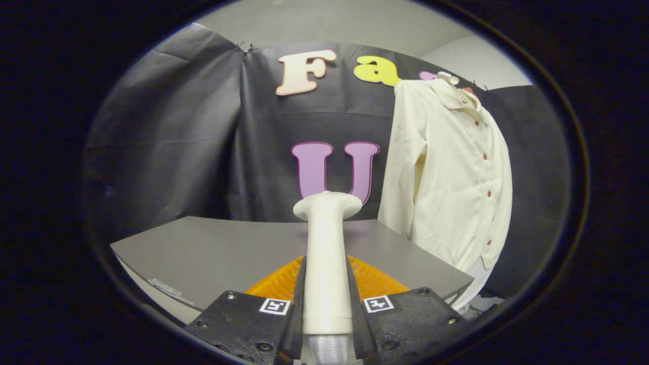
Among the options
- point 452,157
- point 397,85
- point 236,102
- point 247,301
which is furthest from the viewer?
point 236,102

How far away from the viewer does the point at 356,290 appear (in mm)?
84

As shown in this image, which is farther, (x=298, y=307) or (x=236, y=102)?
(x=236, y=102)

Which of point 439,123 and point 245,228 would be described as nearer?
point 439,123

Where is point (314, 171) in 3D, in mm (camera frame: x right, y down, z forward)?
(-50, -75, 611)

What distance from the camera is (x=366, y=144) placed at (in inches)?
23.08

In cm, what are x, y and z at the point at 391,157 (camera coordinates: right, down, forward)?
(12.8, -7.2, 31.3)

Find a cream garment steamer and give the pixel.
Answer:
(327,258)

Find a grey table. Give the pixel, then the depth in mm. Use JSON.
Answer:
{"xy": [212, 248], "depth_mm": 205}

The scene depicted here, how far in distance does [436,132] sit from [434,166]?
0.255ft

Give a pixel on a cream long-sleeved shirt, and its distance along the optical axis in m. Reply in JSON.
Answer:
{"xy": [451, 172], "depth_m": 0.242}

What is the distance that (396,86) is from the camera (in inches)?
11.35

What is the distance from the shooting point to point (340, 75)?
1.819 feet

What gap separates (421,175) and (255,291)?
285 millimetres

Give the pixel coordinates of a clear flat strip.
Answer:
(165, 287)

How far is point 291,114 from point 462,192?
24.00 inches

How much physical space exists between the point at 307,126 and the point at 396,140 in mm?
384

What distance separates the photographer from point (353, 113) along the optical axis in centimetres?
57.6

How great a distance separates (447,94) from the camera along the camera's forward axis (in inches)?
9.41

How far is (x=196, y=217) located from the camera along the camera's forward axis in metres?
0.353

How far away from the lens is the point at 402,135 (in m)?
0.268
